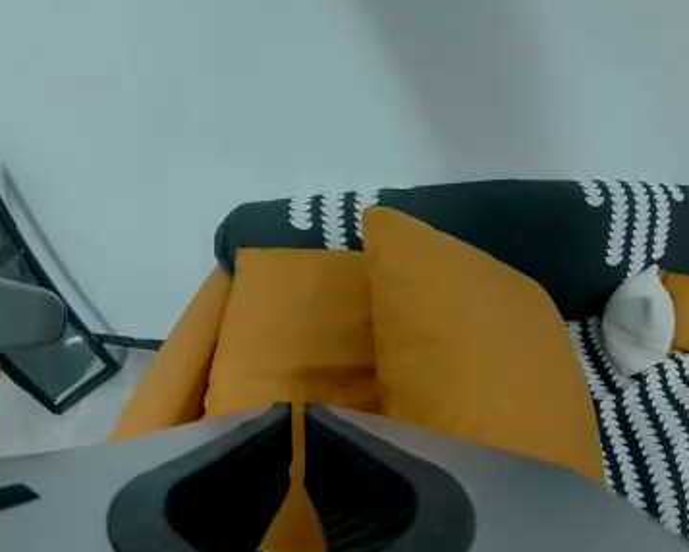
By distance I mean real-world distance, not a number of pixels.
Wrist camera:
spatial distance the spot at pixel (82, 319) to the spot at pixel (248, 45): 129 cm.
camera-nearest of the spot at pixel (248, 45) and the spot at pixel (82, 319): The spot at pixel (248, 45).
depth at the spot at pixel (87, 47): 37 cm.
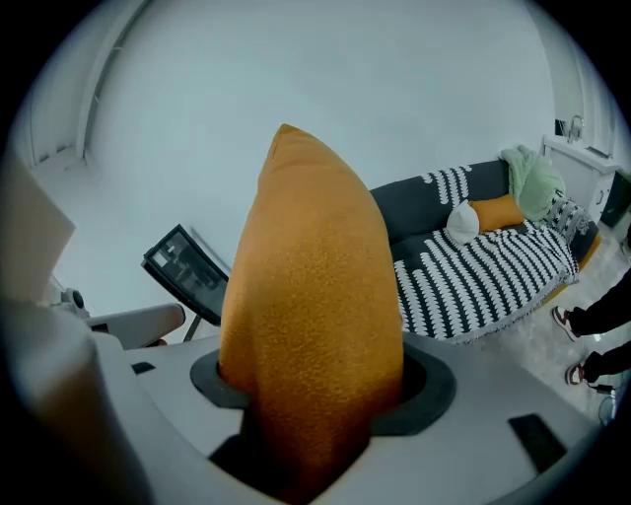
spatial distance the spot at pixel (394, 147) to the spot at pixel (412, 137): 10 cm.
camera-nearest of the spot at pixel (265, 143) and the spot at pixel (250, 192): The spot at pixel (265, 143).
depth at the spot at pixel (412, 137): 53 cm.
